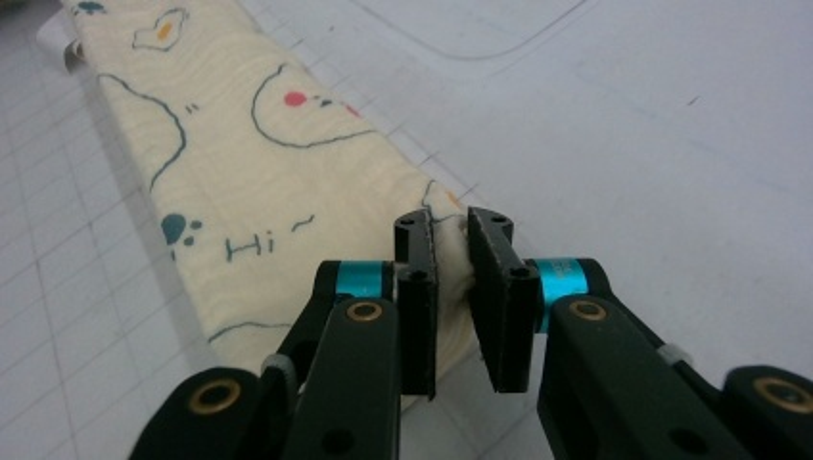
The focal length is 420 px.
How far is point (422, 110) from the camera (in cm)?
15.3
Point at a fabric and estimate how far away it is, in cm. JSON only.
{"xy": [280, 186], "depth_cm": 12.3}
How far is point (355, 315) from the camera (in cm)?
6.7
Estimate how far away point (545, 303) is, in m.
0.07
